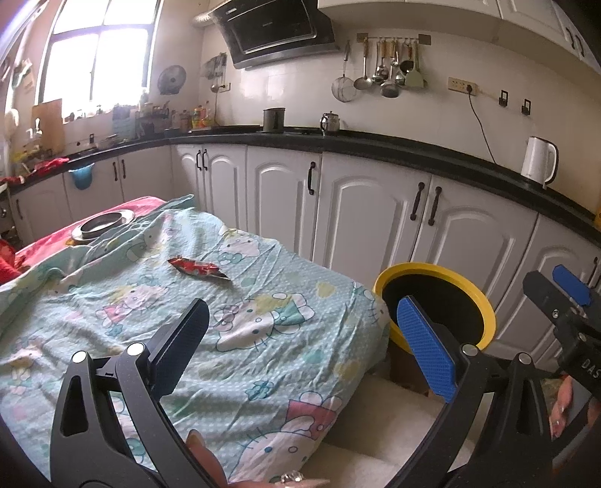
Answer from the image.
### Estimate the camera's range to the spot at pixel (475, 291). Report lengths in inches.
15.5 in

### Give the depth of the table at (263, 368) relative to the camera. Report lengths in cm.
20.7 cm

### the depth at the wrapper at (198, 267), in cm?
33.1 cm

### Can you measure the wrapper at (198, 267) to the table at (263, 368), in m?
0.193 m

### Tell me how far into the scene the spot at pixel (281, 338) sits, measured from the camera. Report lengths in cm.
24.5 cm

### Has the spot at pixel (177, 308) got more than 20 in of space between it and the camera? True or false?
false

